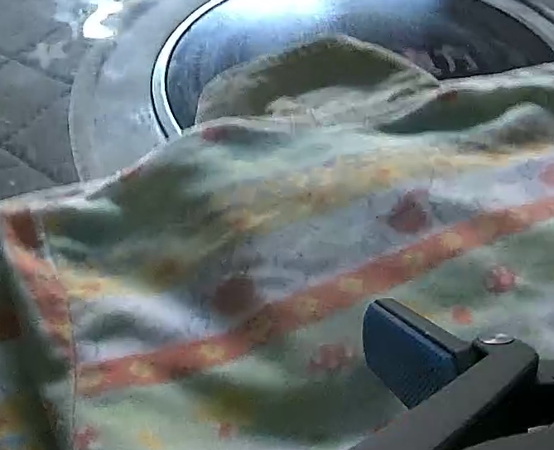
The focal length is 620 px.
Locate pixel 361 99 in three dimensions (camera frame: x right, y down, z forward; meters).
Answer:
(0.039, -0.056, 0.276)

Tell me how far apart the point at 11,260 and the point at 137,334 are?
0.169 ft

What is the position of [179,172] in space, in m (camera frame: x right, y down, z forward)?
(-0.035, -0.019, 0.220)

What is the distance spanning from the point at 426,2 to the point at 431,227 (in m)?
0.22

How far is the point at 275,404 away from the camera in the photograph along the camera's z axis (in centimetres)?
17.1

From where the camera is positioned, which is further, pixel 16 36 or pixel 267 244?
pixel 16 36

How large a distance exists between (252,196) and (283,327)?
0.170 feet

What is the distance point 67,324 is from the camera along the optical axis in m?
0.18

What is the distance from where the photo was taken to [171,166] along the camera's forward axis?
221 millimetres

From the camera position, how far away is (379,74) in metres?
0.29

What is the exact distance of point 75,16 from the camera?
0.35 meters

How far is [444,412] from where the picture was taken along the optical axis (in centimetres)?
8.2

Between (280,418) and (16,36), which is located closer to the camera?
(280,418)

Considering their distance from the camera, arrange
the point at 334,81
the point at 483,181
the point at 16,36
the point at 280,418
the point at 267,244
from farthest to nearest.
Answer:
the point at 16,36, the point at 334,81, the point at 483,181, the point at 267,244, the point at 280,418

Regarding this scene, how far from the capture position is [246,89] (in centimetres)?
27.9

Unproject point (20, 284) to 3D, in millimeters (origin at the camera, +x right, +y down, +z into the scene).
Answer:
(-83, 21, 189)

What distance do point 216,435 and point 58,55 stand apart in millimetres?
246

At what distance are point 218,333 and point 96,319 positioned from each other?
39 millimetres

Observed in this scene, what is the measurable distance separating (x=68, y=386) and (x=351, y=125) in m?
0.15

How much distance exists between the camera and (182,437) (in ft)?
0.54

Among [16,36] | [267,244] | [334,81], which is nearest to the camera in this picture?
[267,244]

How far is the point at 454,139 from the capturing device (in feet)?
0.83

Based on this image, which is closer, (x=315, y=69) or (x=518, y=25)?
(x=315, y=69)
